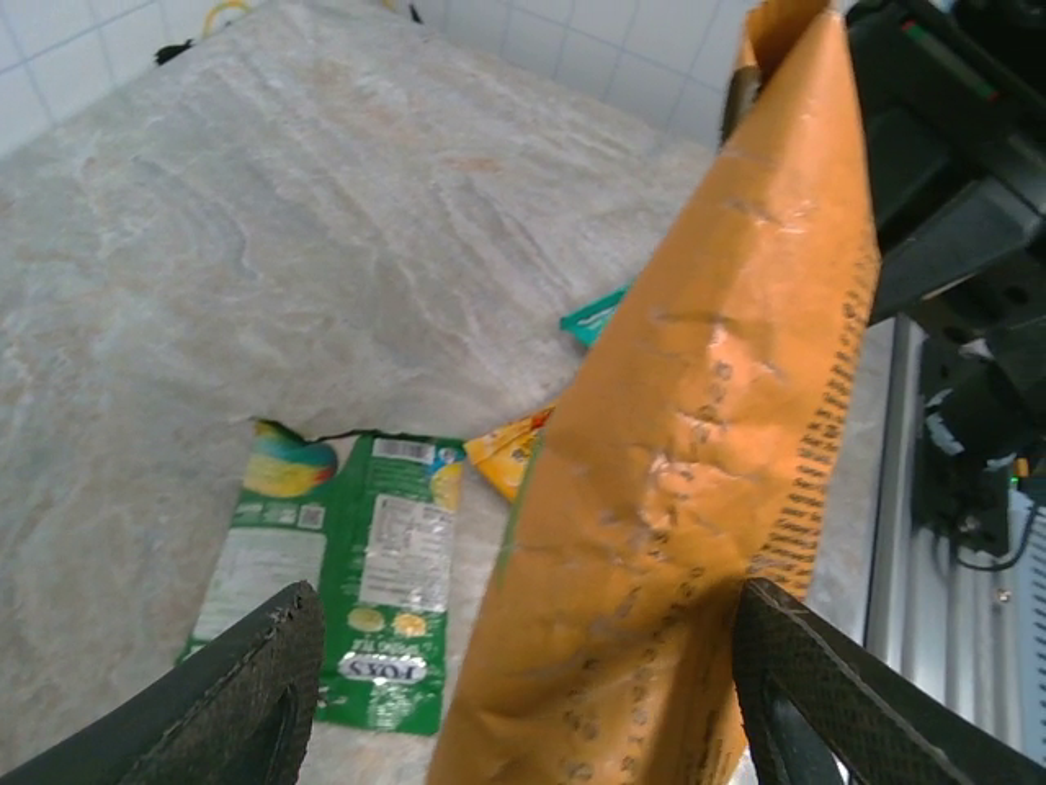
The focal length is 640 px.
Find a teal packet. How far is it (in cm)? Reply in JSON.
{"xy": [347, 514], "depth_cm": 35.5}
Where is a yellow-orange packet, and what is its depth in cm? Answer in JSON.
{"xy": [499, 453], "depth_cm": 40.2}
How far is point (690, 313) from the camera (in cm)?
8.4
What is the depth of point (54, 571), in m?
0.340
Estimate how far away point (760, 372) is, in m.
0.085
